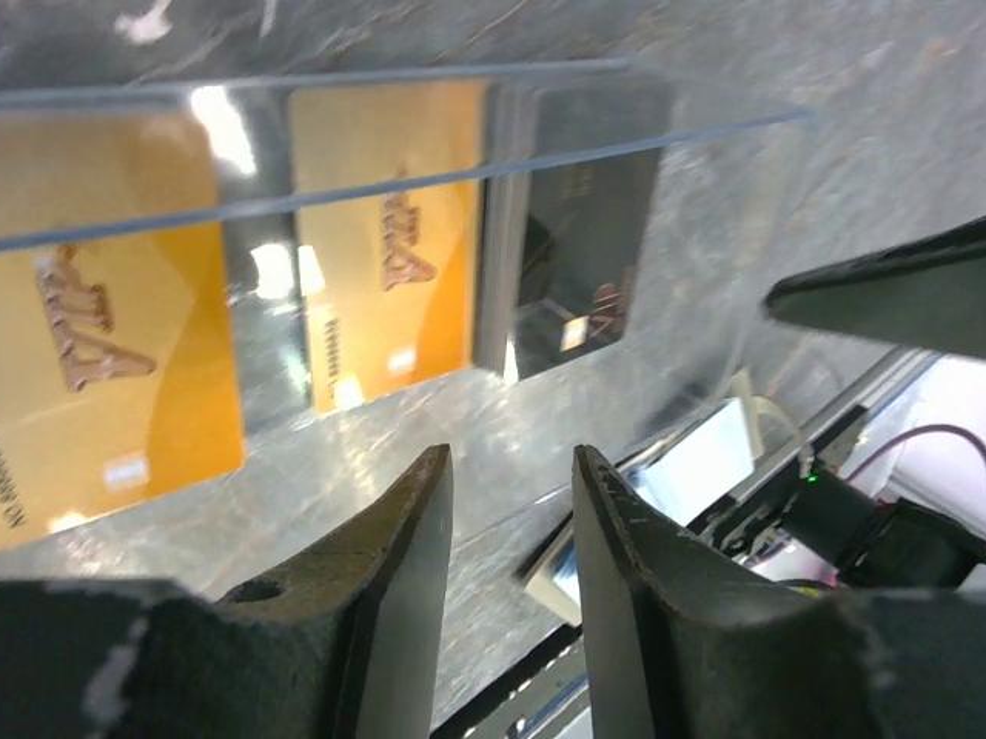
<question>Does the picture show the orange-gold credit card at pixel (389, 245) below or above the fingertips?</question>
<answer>above</answer>
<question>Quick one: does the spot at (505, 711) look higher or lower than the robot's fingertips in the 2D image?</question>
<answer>lower</answer>
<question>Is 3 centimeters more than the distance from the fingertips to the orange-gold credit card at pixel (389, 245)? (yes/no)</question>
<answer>no</answer>
